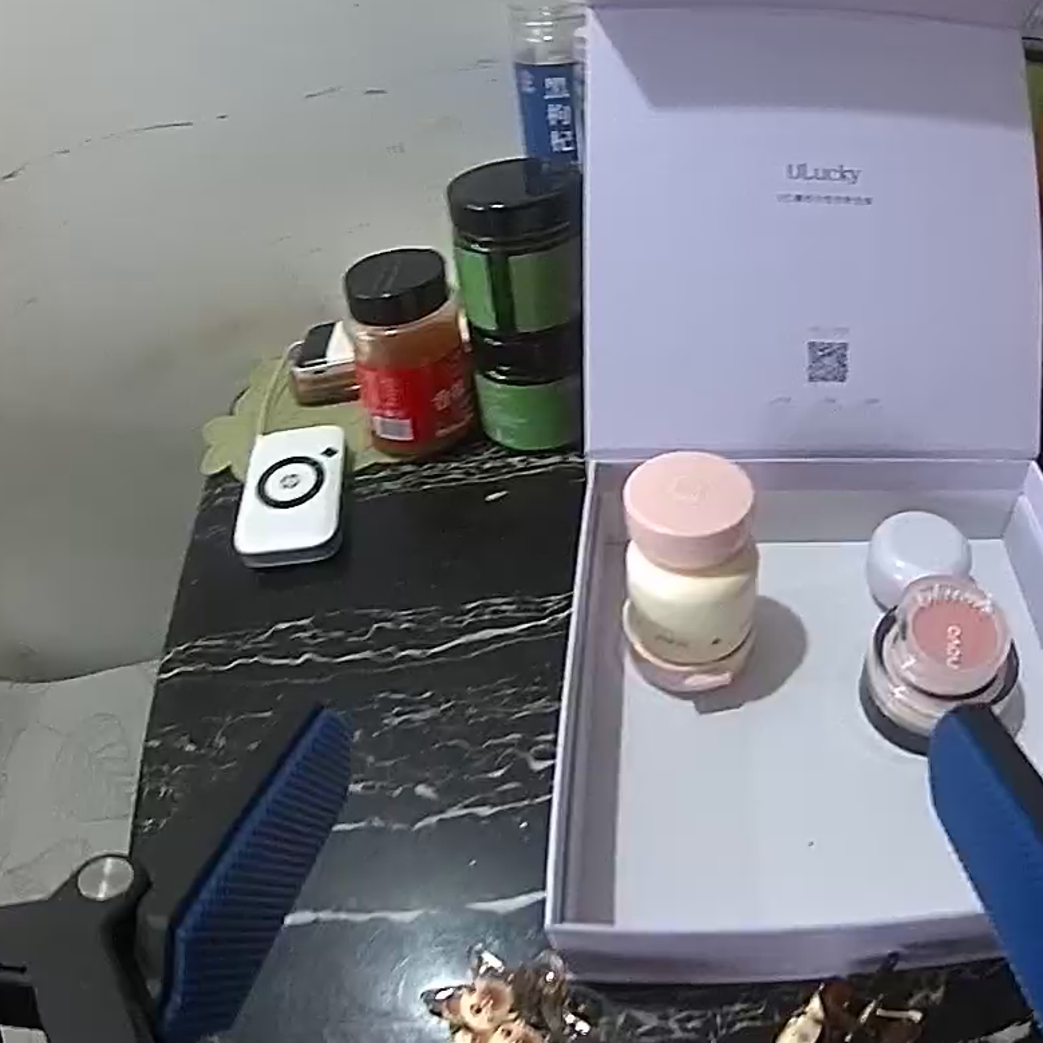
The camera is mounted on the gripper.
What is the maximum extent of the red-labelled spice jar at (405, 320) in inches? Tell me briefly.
It's 4.7 in long.
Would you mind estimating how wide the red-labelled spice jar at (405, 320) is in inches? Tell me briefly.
Around 2.4 in, I'd say.
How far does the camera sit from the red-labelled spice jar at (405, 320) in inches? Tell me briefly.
Depth: 16.7 in.
